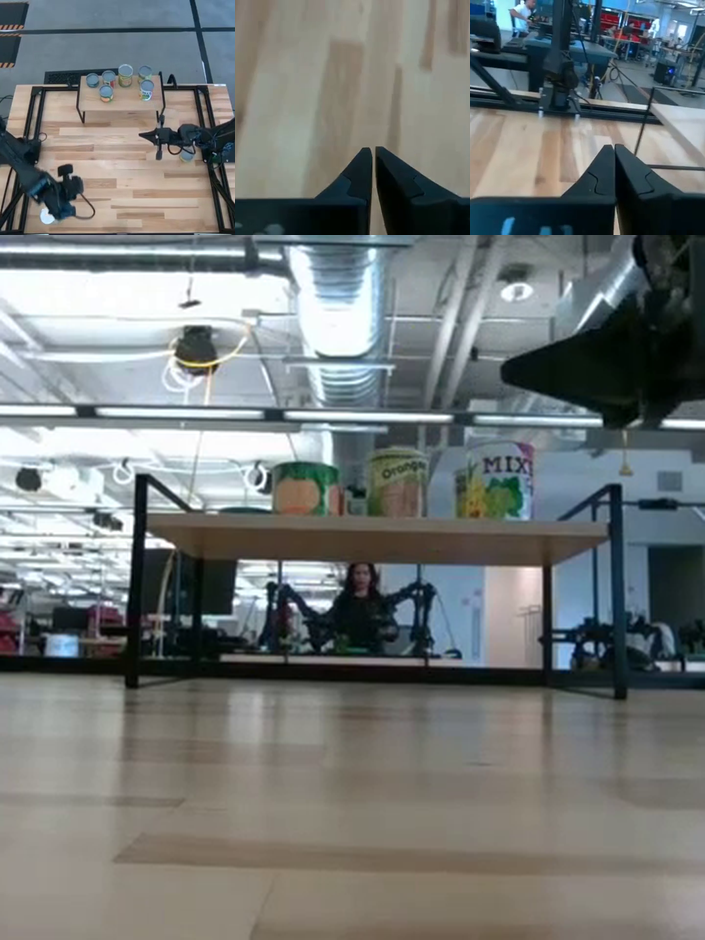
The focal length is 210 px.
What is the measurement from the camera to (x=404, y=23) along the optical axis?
289mm

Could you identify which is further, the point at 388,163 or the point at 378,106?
the point at 378,106

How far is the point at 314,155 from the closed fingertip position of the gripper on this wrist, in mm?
161

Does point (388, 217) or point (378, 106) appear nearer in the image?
point (388, 217)

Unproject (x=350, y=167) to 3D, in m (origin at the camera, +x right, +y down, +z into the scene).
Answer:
(-0.001, 0.019, 0.081)

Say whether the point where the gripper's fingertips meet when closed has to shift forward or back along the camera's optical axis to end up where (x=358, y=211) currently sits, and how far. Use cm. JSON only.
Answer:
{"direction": "back", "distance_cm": 7.4}

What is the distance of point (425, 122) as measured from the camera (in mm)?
264

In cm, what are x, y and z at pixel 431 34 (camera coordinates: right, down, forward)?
(10.7, -11.3, 28.6)

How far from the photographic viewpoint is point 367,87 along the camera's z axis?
27.3 cm

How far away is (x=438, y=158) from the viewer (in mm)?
256

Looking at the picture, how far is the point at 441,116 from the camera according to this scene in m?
0.27

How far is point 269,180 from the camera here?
0.830ft

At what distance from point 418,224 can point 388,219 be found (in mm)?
28

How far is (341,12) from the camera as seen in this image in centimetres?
29.2

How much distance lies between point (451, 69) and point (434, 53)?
31mm

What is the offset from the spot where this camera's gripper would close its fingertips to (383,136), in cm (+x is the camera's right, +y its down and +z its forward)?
(2.8, 0.4, 15.2)

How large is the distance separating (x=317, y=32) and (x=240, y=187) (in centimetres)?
22.1

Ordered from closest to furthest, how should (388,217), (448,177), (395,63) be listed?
1. (388,217)
2. (448,177)
3. (395,63)

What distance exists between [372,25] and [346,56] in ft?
0.19

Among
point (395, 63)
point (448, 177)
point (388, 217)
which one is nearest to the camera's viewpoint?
point (388, 217)

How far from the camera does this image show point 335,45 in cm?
28.4

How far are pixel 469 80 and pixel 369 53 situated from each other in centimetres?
13.5

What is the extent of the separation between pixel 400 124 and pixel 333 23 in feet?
0.54

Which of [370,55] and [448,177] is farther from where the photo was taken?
[370,55]

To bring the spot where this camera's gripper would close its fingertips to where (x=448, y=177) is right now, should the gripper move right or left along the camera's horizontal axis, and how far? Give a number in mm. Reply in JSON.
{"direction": "right", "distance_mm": 105}

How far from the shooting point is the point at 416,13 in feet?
0.95

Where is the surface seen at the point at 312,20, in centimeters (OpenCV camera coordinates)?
(-5.5, -13.4, 29.1)
